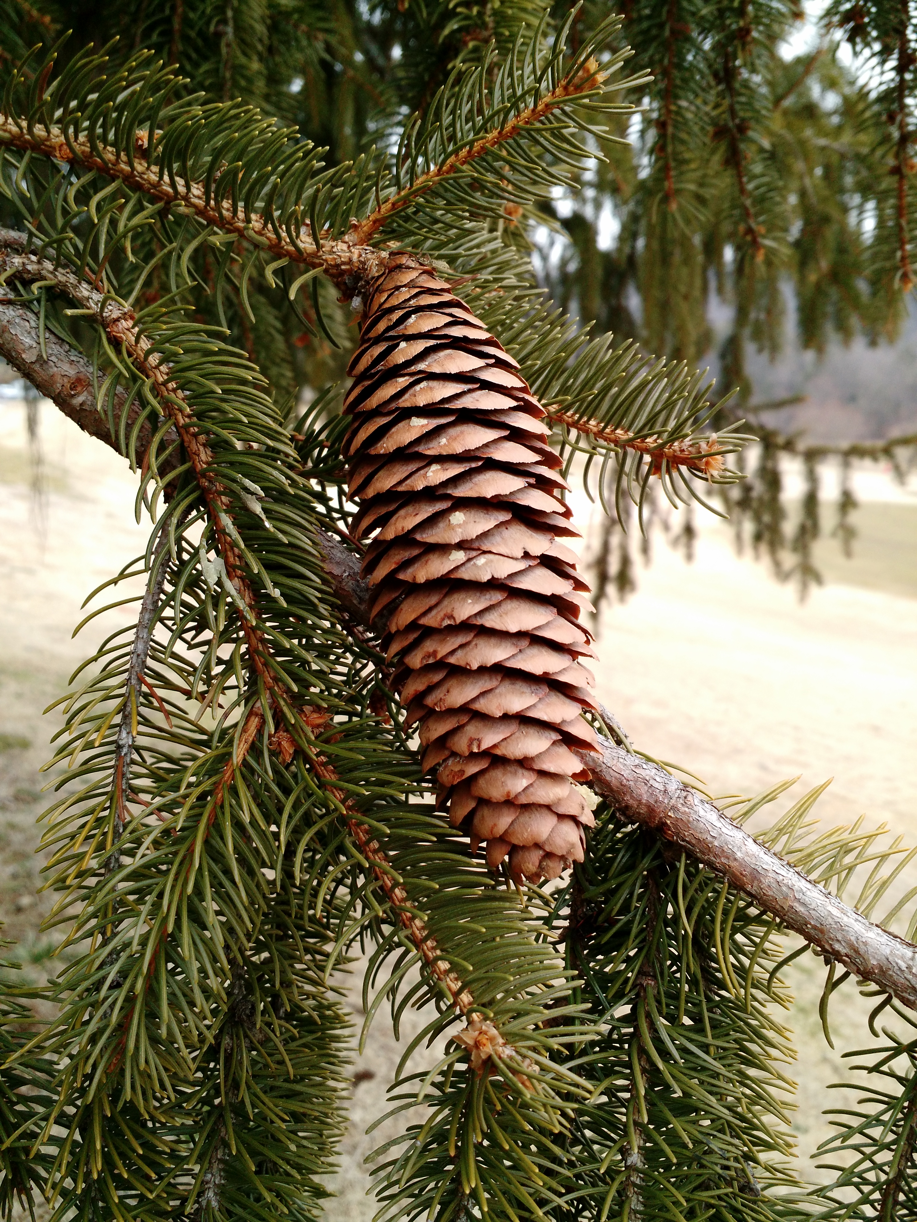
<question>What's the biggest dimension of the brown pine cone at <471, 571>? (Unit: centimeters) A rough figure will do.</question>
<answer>13</answer>
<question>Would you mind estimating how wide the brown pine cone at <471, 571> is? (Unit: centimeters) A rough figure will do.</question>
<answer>4</answer>
